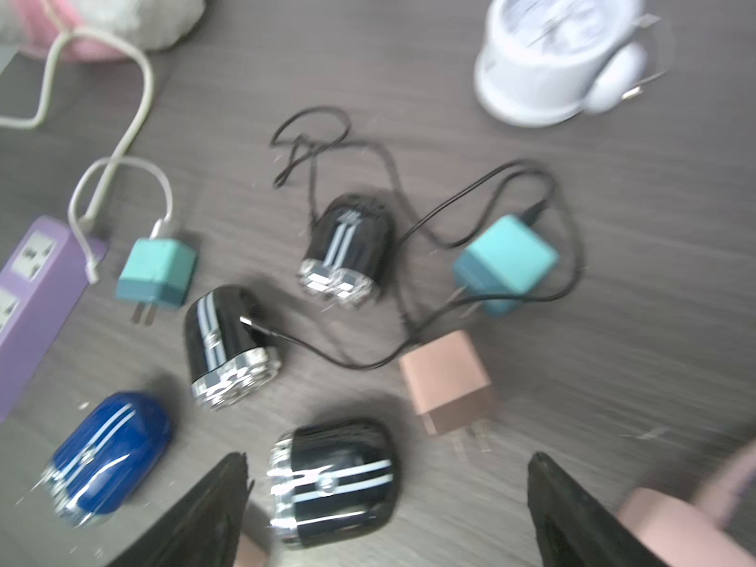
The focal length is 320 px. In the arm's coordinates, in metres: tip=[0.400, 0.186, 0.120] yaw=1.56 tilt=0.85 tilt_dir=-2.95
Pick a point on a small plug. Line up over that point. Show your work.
Small plug: at (254, 327)
Where the gripper would land: (437, 442)
Gap right in the image ≈ -0.115 m
Gap up in the image ≈ 0.064 m
Image right, in the arm's axes = (cos(yaw), sin(yaw)) = (cos(1.56), sin(1.56)) = (0.011, 1.000)
Image up, in the arm's axes = (-sin(yaw), cos(yaw)) = (-1.000, 0.011)
Move = gap right * image right + gap up * image up = -0.115 * (0.011, 1.000) + 0.064 * (-1.000, 0.011) = (-0.065, -0.114) m
Target = tip + move = (0.400, 0.186) + (-0.065, -0.114) = (0.335, 0.072) m
Length of the move = sqrt((-0.065)^2 + (-0.114)^2) = 0.131 m
Lined up to begin with (within 0.02 m)? 0.131 >= 0.02, so no
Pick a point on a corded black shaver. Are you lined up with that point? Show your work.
Corded black shaver: at (227, 339)
Where the gripper would land: (437, 442)
Gap right in the image ≈ -0.127 m
Gap up in the image ≈ 0.055 m
Image right, in the arm's axes = (cos(yaw), sin(yaw)) = (cos(1.56), sin(1.56)) = (0.011, 1.000)
Image up, in the arm's axes = (-sin(yaw), cos(yaw)) = (-1.000, 0.011)
Move = gap right * image right + gap up * image up = -0.127 * (0.011, 1.000) + 0.055 * (-1.000, 0.011) = (-0.056, -0.126) m
Target = tip + move = (0.400, 0.186) + (-0.056, -0.126) = (0.344, 0.060) m
Length of the move = sqrt((-0.056)^2 + (-0.126)^2) = 0.138 m
Lined up (within 0.02 m)? 0.138 >= 0.02, so no
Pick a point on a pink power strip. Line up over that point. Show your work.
Pink power strip: at (667, 531)
Where the gripper would land: (437, 442)
Gap right in the image ≈ 0.099 m
Gap up in the image ≈ -0.028 m
Image right, in the arm's axes = (cos(yaw), sin(yaw)) = (cos(1.56), sin(1.56)) = (0.011, 1.000)
Image up, in the arm's axes = (-sin(yaw), cos(yaw)) = (-1.000, 0.011)
Move = gap right * image right + gap up * image up = 0.099 * (0.011, 1.000) + (-0.028) * (-1.000, 0.011) = (0.029, 0.099) m
Target = tip + move = (0.400, 0.186) + (0.029, 0.099) = (0.429, 0.285) m
Length of the move = sqrt(0.029^2 + 0.099^2) = 0.103 m
Lined up to begin with (within 0.02 m)? 0.103 >= 0.02, so no
